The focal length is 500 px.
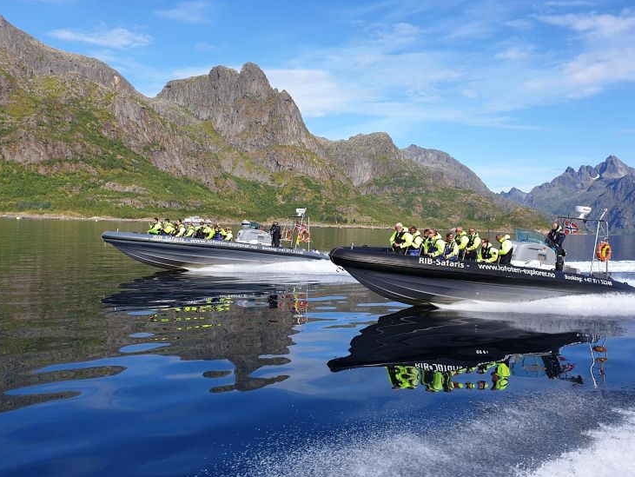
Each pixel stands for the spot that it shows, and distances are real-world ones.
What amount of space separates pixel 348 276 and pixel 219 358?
18.9 meters

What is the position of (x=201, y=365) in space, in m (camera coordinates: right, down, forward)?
(-2.42, 2.64, 10.51)

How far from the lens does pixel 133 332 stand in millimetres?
13382

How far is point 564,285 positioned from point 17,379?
17440mm

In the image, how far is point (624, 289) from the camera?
2004 centimetres

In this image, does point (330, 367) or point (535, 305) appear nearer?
point (330, 367)

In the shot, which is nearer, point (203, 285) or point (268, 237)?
point (203, 285)

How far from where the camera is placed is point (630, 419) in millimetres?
7866

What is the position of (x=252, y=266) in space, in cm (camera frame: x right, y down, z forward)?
(-385, 165, 2972)

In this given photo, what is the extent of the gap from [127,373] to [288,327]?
18.8ft

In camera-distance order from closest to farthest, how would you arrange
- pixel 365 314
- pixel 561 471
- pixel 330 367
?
pixel 561 471
pixel 330 367
pixel 365 314

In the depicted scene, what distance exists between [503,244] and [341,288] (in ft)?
28.2

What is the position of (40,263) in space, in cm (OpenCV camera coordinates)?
(-1606, 147, 2903)

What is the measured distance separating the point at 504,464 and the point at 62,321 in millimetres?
12503

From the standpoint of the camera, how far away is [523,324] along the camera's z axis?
1621 centimetres

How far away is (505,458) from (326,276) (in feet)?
74.9

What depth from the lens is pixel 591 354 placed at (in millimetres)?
12623

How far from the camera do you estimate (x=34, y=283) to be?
2148 centimetres

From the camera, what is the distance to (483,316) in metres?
17.3

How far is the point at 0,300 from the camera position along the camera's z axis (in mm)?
17377

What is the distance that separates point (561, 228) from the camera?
21.1 meters

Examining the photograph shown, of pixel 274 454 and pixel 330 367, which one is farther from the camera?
pixel 330 367

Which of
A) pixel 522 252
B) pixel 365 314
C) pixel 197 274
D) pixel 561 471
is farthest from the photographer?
pixel 197 274
